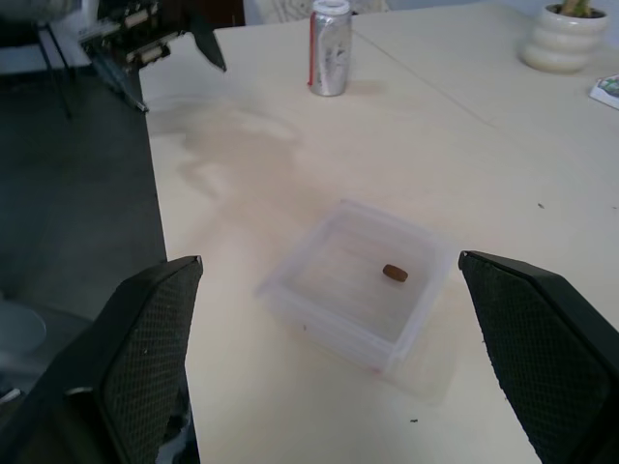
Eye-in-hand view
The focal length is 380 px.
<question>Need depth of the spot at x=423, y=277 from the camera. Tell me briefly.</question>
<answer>I'd estimate 29.4 centimeters.</answer>
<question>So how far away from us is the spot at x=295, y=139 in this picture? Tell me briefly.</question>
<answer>Around 44.1 centimeters.</answer>
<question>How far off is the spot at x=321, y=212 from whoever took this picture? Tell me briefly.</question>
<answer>I'd estimate 35.1 centimeters.</answer>
